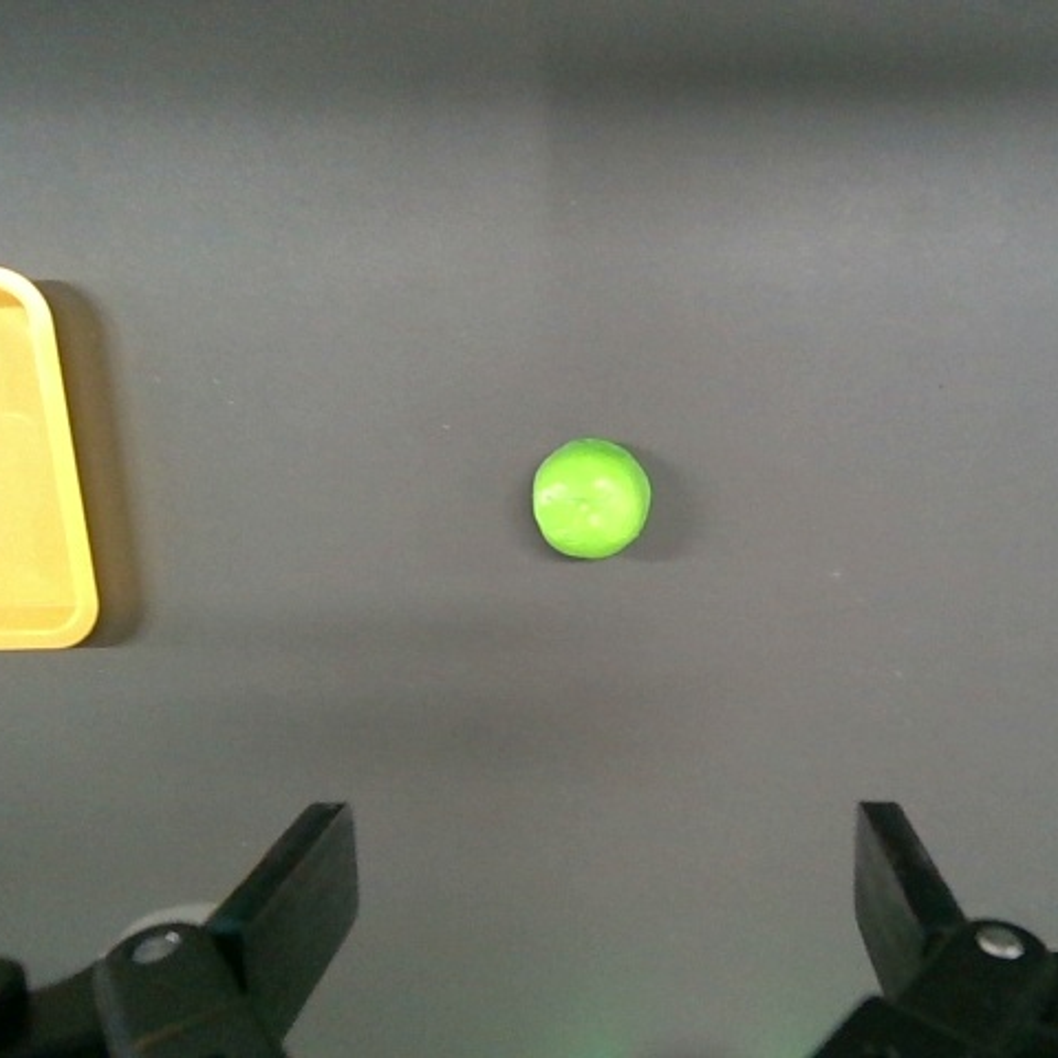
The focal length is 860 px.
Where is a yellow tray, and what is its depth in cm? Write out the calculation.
Pixel: (14, 583)
Edges: (15, 274), (15, 646)
Size in pixels = 646 - 274 = 372 px
Physical size: about 25.9 cm
Depth = focal length * physical size / size in pixels = 860 * 25.9 / 372 = 59.9 cm
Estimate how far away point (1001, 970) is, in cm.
9.9
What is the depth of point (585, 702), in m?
0.621
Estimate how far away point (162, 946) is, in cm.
10.5
